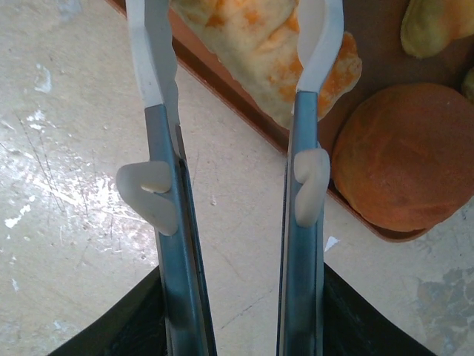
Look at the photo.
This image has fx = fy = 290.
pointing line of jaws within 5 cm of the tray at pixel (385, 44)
No

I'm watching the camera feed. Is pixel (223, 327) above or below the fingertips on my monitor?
Below

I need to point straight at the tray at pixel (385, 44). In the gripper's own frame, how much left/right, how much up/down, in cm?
Right by 9.0 cm, up by 6.2 cm

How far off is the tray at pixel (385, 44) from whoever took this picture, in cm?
About 18.1 cm

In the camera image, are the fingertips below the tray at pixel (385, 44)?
Yes

